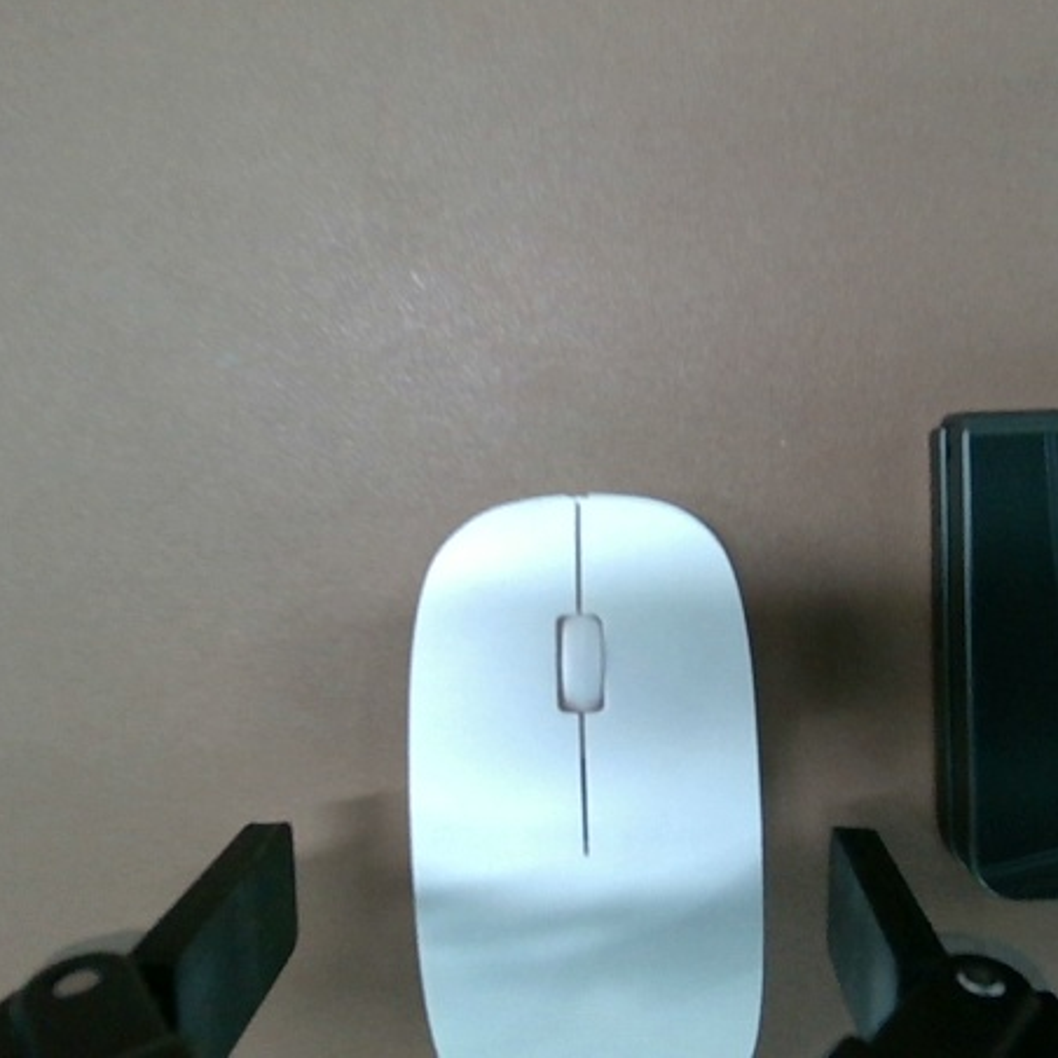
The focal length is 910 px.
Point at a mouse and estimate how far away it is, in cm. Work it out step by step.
Position in the image: (584, 724)
Opposite edges: (408, 775), (759, 775)
Size in pixels = 759 - 408 = 351 px
True size ≈ 5.9 cm
Depth = focal length * true size / size in pixels = 910 * 5.9 / 351 = 15.3 cm
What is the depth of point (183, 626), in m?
0.168
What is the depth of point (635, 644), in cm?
15.3
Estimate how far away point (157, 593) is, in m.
0.168
